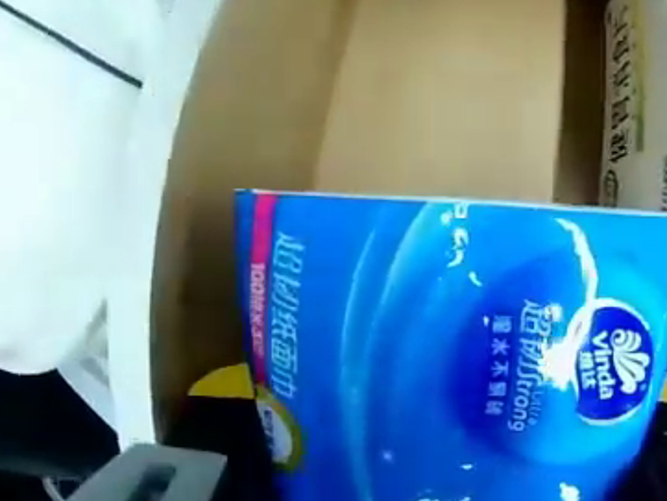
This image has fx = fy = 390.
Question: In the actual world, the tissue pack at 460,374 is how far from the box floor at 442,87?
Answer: Around 5.0 in, point to point.

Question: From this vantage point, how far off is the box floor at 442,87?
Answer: Somewhere near 5.8 in.

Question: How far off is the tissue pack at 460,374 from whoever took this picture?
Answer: That's 2.4 in.

